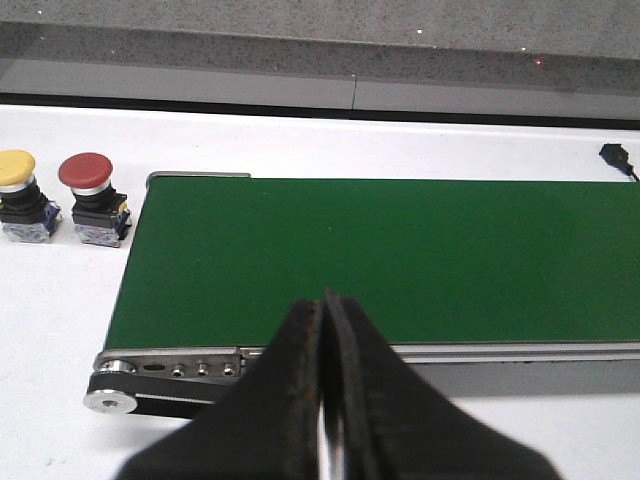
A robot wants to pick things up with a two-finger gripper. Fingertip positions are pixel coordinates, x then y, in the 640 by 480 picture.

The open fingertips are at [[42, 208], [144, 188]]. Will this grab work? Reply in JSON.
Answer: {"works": true}

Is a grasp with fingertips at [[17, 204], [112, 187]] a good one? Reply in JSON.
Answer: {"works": false, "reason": "finger_hits_object"}

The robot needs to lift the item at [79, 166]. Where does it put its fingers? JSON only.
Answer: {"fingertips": [[54, 207], [132, 186]]}

